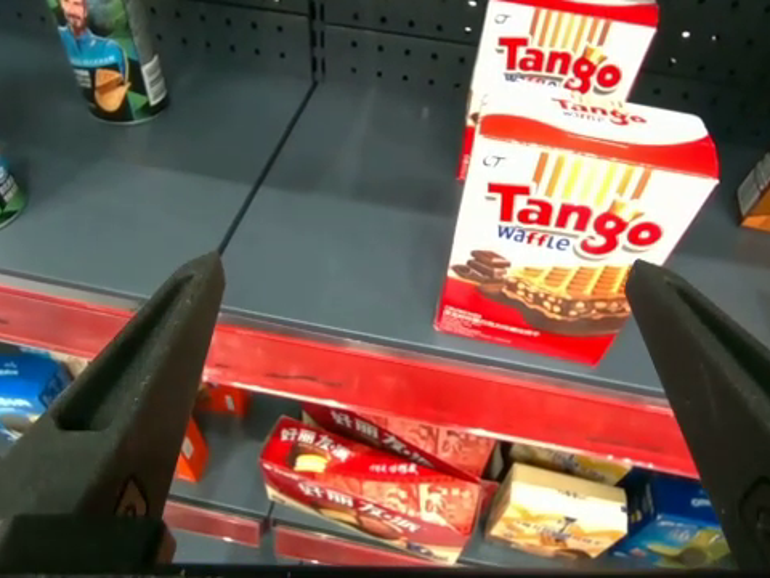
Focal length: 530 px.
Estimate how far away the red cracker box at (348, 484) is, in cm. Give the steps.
True span ~ 24.7 cm
Edge pixels: (262, 454), (473, 527)
Span in pixels = sqrt((473 - 262)**2 + (527 - 454)**2) = 223 px
Distance = focal length * true span / span in pixels = 530 * 24.7 / 223 = 58.7 cm
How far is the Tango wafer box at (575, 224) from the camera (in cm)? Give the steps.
True span ~ 9.8 cm
Edge pixels: (463, 200), (674, 247)
Span in pixels = sqrt((674 - 463)**2 + (247 - 200)**2) = 216 px
Distance = focal length * true span / span in pixels = 530 * 9.8 / 216 = 24.0 cm
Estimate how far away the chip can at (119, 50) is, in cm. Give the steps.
True span ~ 6.3 cm
Edge pixels: (73, 69), (151, 38)
Span in pixels = sqrt((151 - 73)**2 + (69 - 38)**2) = 84 px
Distance = focal length * true span / span in pixels = 530 * 6.3 / 84 = 39.8 cm
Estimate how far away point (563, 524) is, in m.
0.565
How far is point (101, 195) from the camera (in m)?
0.386
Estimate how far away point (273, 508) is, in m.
0.668
